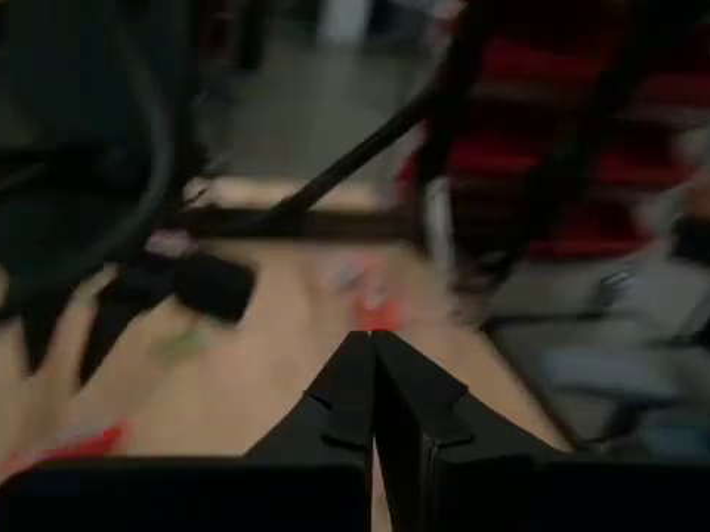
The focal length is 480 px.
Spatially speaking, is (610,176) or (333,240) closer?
(333,240)

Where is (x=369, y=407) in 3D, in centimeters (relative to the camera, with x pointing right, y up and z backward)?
(0.2, -2.1, -7.0)

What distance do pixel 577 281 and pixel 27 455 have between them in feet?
8.452

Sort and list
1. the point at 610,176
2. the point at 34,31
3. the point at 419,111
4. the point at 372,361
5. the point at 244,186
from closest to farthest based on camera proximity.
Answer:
the point at 372,361, the point at 34,31, the point at 419,111, the point at 244,186, the point at 610,176

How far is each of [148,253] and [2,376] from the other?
0.825 feet

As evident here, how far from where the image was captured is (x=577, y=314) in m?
2.350

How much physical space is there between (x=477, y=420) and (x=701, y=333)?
263.4 centimetres

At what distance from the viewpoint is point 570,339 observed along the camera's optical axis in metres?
2.179

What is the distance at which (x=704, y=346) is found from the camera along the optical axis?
218.7 centimetres

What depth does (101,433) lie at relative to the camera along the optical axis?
354mm

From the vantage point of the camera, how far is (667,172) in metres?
2.000

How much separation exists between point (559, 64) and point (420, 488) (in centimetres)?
179.9

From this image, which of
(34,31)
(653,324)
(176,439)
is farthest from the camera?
(653,324)

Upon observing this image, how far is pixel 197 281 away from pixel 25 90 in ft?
0.406

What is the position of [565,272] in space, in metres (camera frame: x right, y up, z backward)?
(1.068, -0.035, -2.521)

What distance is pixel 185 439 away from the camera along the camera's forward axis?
383 mm

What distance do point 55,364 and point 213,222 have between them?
281mm

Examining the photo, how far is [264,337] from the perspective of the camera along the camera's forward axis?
503mm

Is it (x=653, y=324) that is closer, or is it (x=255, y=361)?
(x=255, y=361)

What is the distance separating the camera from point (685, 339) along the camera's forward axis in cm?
227.9

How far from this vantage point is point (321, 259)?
0.657m

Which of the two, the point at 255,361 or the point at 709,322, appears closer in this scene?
the point at 255,361

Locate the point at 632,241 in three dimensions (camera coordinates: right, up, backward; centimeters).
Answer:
(121.9, 10.7, -220.0)
